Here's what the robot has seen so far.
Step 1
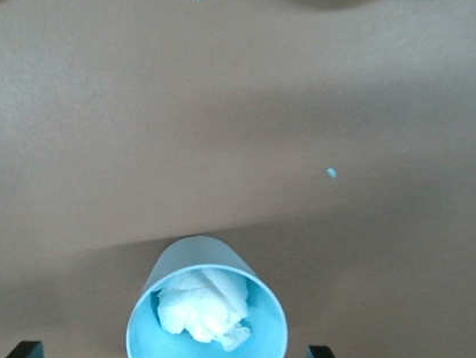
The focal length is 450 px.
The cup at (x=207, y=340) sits 25.5 cm from the camera.
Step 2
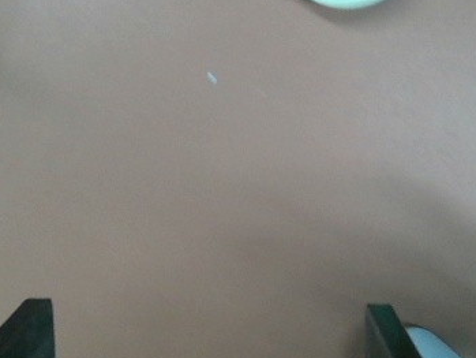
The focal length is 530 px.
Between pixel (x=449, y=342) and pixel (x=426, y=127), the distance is 23.3 cm.
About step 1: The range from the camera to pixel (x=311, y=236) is 29.5 cm.
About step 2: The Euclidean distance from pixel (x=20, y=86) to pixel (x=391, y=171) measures 36.9 cm.
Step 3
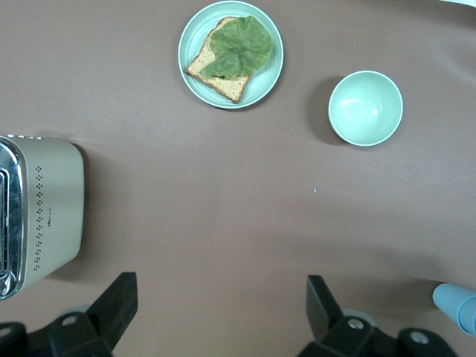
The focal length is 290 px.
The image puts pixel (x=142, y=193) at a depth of 59.1 cm.
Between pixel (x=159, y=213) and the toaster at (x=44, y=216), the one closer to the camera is the toaster at (x=44, y=216).
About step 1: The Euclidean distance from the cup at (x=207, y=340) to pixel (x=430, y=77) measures 21.0 cm.
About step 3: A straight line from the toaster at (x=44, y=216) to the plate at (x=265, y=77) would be 45.9 cm long.
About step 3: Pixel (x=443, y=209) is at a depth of 58.7 cm.
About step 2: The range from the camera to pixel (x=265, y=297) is 55.6 cm.
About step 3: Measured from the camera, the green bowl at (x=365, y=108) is 55.8 cm away.
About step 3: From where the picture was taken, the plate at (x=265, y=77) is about 55.8 cm away.
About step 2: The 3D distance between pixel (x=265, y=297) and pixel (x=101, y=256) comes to 17.2 cm.
